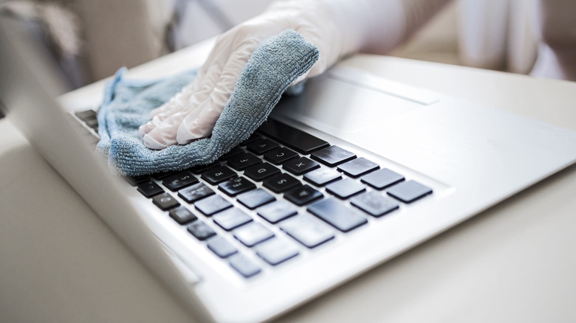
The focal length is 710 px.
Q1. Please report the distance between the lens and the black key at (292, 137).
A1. 39.2 cm

